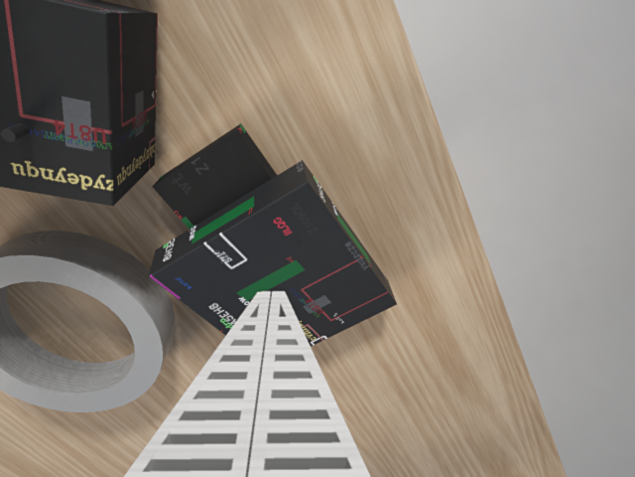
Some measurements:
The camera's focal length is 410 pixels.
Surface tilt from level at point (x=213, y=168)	0 deg
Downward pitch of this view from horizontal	61 deg
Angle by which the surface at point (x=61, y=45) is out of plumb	90 deg
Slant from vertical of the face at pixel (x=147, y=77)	0 deg
